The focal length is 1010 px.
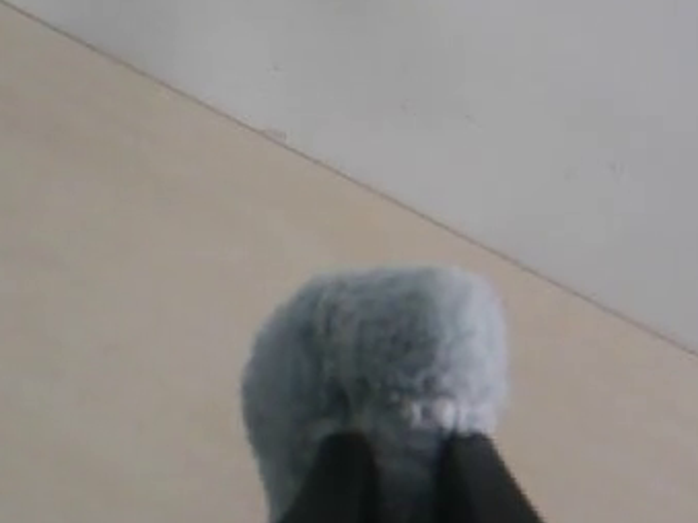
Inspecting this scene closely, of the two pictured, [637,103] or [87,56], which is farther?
[87,56]

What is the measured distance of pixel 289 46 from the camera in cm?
73.3

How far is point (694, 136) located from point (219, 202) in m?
0.337

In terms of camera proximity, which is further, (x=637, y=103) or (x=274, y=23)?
(x=274, y=23)

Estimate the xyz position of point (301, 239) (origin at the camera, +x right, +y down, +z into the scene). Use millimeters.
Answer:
(-34, -16, 742)

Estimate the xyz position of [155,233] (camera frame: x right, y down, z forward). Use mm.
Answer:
(-134, -20, 716)

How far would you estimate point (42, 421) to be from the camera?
1.997ft

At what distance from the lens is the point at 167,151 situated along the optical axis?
769 mm

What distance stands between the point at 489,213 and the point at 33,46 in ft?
1.235

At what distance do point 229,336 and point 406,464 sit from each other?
569mm

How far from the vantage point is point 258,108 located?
0.789 meters

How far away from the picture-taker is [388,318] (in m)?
0.120

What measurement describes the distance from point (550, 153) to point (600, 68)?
3.11 inches

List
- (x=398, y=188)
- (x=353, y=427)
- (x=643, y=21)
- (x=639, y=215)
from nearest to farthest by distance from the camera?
(x=353, y=427), (x=643, y=21), (x=639, y=215), (x=398, y=188)

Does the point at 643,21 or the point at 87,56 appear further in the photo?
the point at 87,56

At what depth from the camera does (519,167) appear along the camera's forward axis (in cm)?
71.2

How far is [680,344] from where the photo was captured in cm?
75.7

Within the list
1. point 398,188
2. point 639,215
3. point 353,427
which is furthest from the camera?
point 398,188

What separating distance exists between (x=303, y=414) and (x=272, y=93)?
66.5 centimetres

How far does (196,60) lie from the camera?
782 mm

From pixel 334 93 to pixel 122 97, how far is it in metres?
0.172

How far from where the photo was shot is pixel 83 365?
63.7 centimetres

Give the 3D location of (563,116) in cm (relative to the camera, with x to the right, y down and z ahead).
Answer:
(14.3, -9.7, 66.7)
